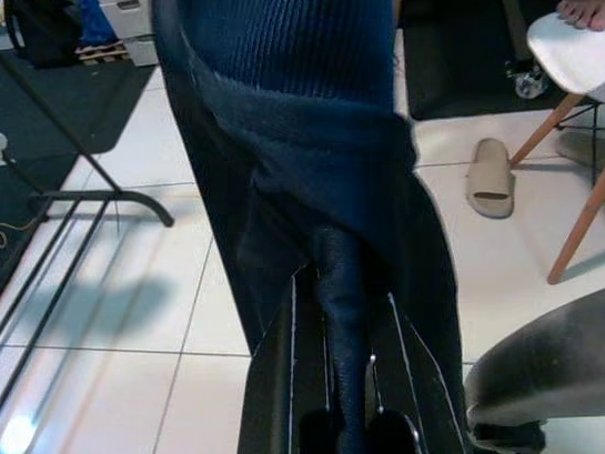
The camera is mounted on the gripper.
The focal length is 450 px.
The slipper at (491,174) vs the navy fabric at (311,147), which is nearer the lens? The navy fabric.
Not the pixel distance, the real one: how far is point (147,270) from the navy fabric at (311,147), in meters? Roughly 1.128 m.
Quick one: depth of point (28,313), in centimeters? Roughly 111.1 cm.
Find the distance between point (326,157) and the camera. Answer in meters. Roughly 0.081 m.
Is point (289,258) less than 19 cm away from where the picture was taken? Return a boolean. True
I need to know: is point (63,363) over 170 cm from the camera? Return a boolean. False
